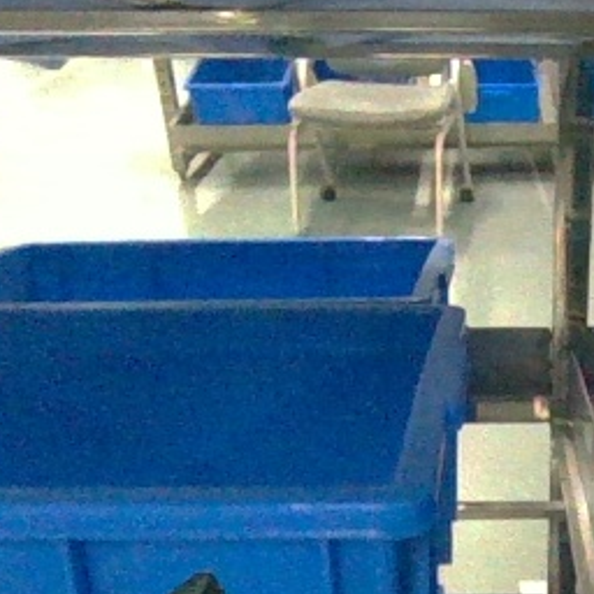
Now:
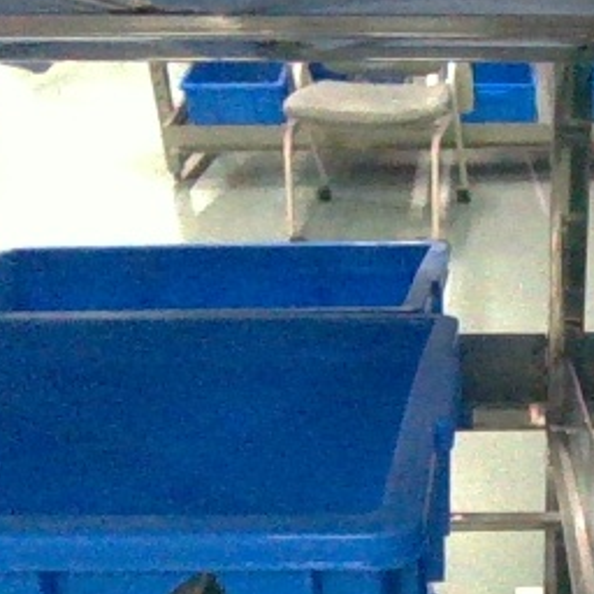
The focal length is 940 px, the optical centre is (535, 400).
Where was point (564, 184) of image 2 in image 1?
[568, 182]
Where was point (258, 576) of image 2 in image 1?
[275, 545]
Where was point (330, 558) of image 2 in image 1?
[347, 526]
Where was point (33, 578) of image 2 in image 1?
[52, 547]
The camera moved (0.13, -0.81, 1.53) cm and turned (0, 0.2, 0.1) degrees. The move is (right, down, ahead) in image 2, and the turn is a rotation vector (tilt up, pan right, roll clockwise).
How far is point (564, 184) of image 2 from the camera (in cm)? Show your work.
Same point in image 1: (568, 182)
Lens distortion: small
With the camera's turn undone = (568, 182) rotated by (0, -0.2, -0.1) degrees = (564, 182)
Shift in y = 182 - 184 = -2 px, too small to triangulate
Depth by eye ≈ 97.8 cm
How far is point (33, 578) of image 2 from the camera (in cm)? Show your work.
Same point in image 1: (52, 547)
Lens distortion: small
With the camera's turn undone = (52, 547) rotated by (0, -0.2, -0.1) degrees = (48, 548)
Shift in y = 548 - 578 = -30 px
Pixels from centre = 548 - 400 = 148 px
Depth = (focal length * move down - pixels from centre * move ahead) / shift = (940 * (-0.81) - 148 * 1.53) / (-30) = (-761.4 - 226.44) / (-30) = -987.84 / (-30) = 32.9 cm
